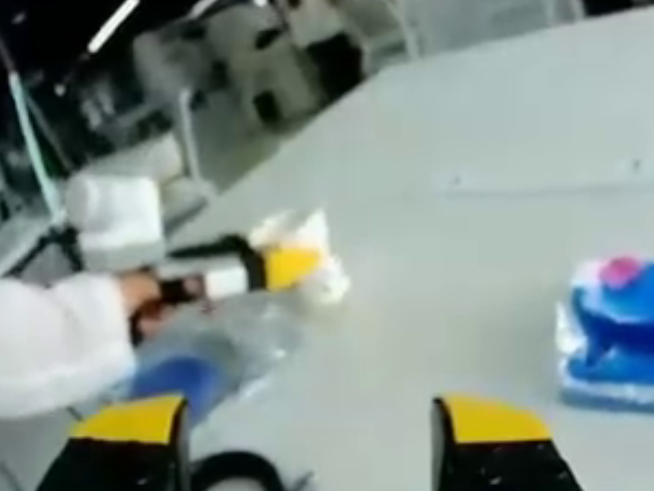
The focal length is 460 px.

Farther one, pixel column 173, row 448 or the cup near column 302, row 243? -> cup near column 302, row 243
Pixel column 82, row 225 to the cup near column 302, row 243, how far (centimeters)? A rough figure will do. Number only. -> 17
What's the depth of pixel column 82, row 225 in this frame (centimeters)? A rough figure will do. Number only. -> 29
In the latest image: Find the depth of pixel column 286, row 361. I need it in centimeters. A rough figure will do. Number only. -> 38
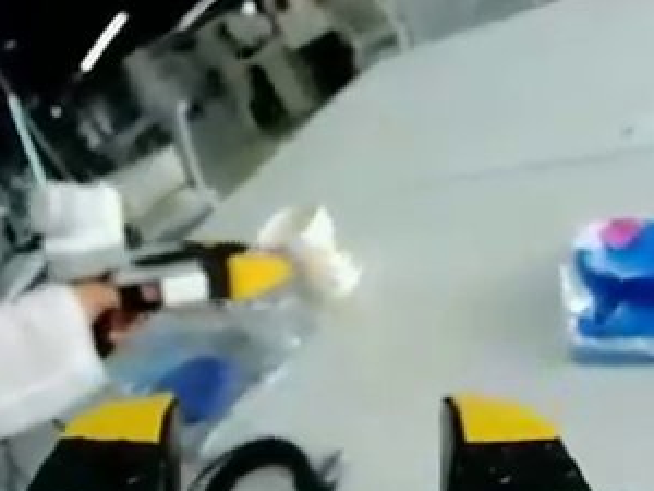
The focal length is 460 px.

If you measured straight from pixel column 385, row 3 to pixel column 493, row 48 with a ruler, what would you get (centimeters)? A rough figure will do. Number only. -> 233
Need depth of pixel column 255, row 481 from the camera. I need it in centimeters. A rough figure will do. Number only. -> 29
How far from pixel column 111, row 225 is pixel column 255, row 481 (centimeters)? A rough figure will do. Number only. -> 21
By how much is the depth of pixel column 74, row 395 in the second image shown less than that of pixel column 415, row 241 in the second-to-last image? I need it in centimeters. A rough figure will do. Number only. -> 14
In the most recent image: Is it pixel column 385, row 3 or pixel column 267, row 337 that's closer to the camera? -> pixel column 267, row 337
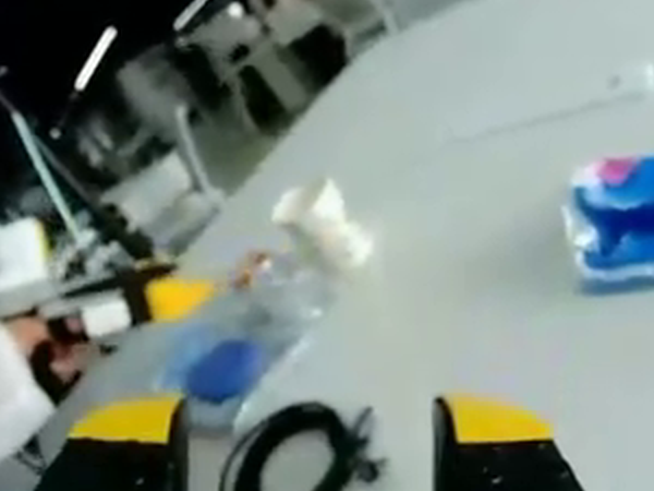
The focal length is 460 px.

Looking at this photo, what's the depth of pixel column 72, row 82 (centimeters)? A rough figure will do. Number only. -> 410
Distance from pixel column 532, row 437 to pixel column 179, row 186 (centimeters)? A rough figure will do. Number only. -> 215
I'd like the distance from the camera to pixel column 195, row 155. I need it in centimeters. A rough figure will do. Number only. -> 167
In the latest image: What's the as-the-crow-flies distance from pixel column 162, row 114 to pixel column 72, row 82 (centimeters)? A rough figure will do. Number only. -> 107
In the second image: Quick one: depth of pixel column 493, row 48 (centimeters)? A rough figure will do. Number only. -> 74
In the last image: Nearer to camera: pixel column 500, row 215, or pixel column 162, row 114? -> pixel column 500, row 215
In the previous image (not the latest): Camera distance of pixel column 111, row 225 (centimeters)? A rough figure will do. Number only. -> 32
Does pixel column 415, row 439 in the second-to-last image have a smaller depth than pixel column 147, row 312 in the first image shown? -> Yep
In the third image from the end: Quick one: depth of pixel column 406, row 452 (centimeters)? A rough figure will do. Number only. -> 26
